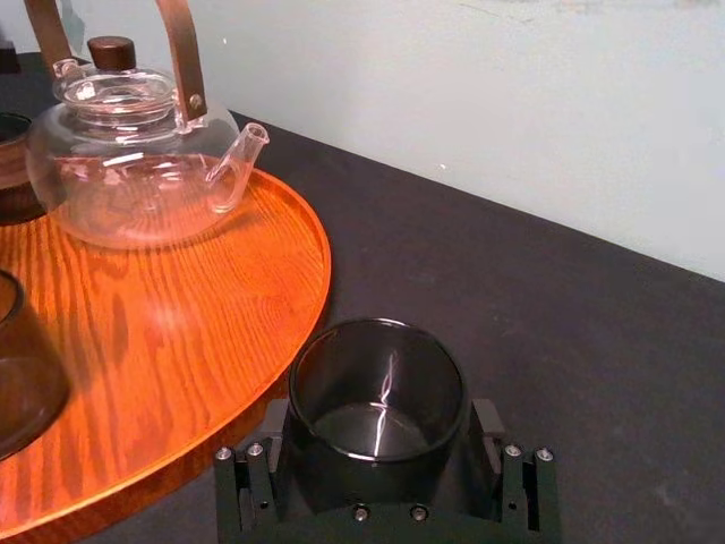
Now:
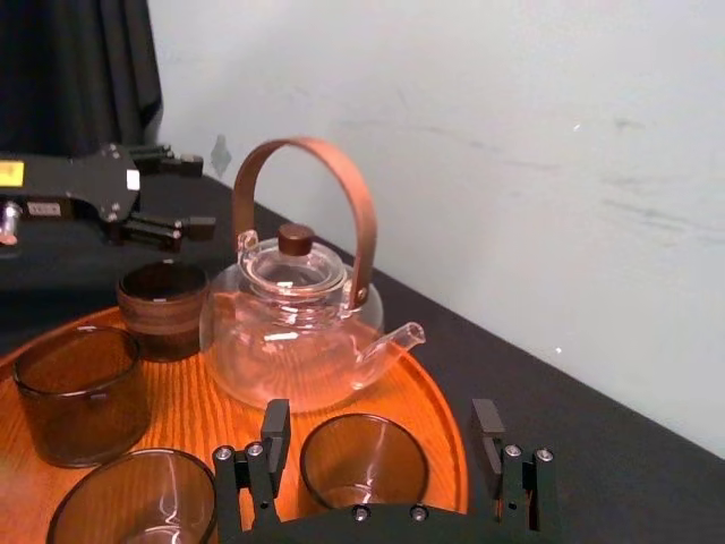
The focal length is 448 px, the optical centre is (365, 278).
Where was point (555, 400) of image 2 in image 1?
[436, 208]
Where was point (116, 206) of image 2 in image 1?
out of view
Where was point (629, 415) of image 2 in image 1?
[506, 212]
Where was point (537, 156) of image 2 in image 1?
out of view
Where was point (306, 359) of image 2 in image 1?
[152, 184]
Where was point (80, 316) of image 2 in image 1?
out of view
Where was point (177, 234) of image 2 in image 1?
out of view
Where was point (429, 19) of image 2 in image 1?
out of view
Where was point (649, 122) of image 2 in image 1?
out of view
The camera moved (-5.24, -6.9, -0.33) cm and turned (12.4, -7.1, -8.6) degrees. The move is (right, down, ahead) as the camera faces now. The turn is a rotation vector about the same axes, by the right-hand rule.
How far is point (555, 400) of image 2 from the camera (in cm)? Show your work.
In image 1: (436, 208)
Lens distortion: small
Without the rotation = (436, 208) rotated by (-12.4, 7.1, 8.6) degrees = (496, 321)
Parallax in y = 321 - 400 = -79 px
Pixels from centre = 321 - 278 = 43 px
Depth = (focal length * move down - pixels from centre * move ahead) / parallax = (448 * (-6.9) - 43 * (-0.33)) / (-79) = (-3091.2 - (-14.19)) / (-79) = -3077.01 / (-79) = 38.9 cm
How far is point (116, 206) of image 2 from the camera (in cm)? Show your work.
In image 1: out of view, so can't triangulate
Estimated depth ≈ 31.7 cm
